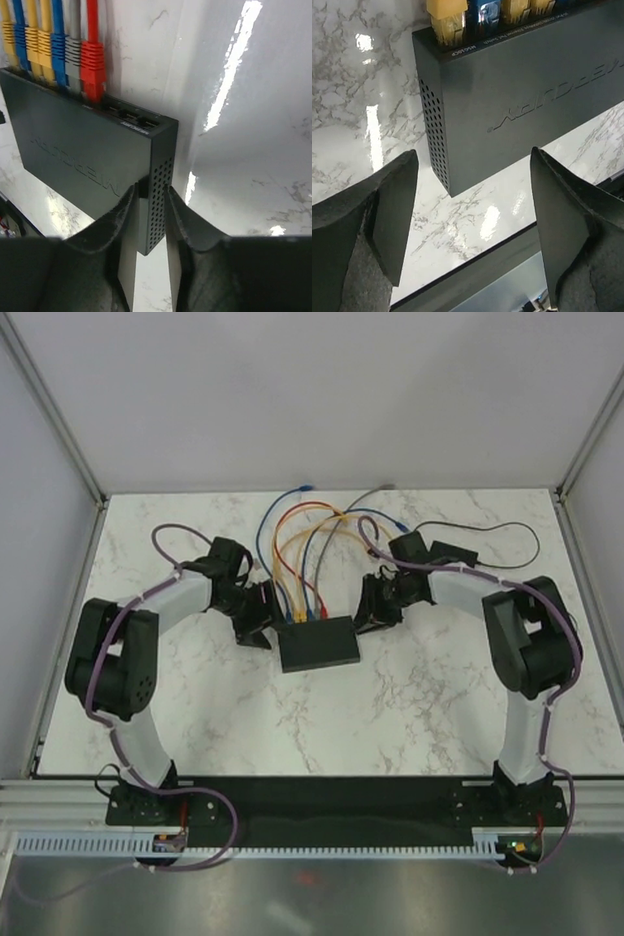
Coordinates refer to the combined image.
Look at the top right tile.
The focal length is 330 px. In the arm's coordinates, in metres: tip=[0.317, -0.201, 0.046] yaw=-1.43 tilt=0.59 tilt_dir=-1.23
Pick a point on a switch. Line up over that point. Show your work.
Switch: at (537, 89)
Going straight down, the gripper lands at: (457, 137)
Error right in the picture ≈ 0.050 m
Error up in the picture ≈ 0.009 m
Picture right, in the arm's axes = (cos(yaw), sin(yaw)) = (cos(-1.43), sin(-1.43)) = (0.140, -0.990)
Picture up, in the arm's axes = (-sin(yaw), cos(yaw)) = (0.990, 0.140)
Move = error right × picture right + error up × picture up = 0.050 × (0.140, -0.990) + 0.009 × (0.990, 0.140) = (0.016, -0.048) m
Target = tip + move = (0.317, -0.201) + (0.016, -0.048) = (0.333, -0.249) m
Distance to move = √(0.016² + (-0.048)²) = 0.051 m
Already lined up (within 0.02 m)? 0.051 ≥ 0.02, so no
